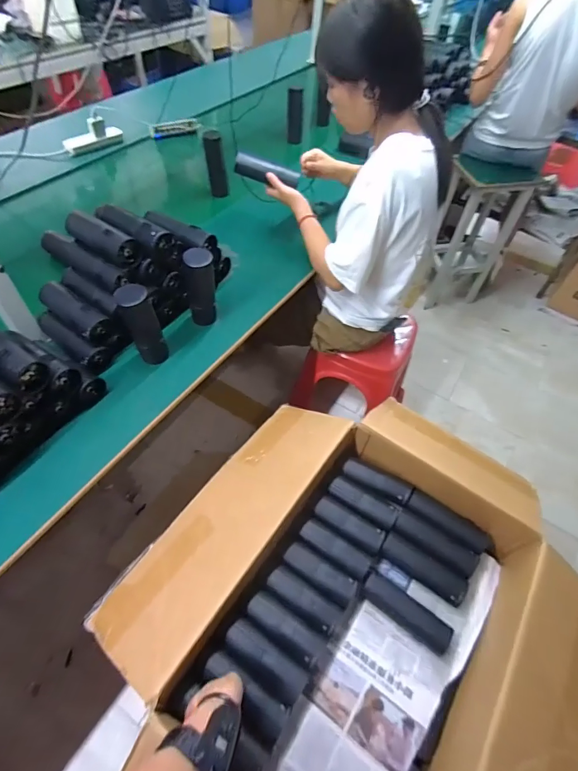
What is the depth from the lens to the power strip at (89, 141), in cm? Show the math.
Opposite edges: (64, 150), (123, 133)
True size across the view ≈ 20.3 cm
Apparent size = √((123 − 64)² + (150 − 133)²) = 61 px
Focal length ≈ 400 px
Distance from the camera = focal length × true size ÷ apparent size = 400 × 20.3 ÷ 61 = 133.1 cm
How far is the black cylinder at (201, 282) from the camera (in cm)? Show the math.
Opposite edges: (197, 247), (201, 326)
True size across the view ≈ 15.9 cm
Apparent size = √((201 − 197)² + (326 − 247)²) = 79 px
Distance from the camera = focal length × true size ÷ apparent size = 400 × 15.9 ÷ 79 = 80.5 cm
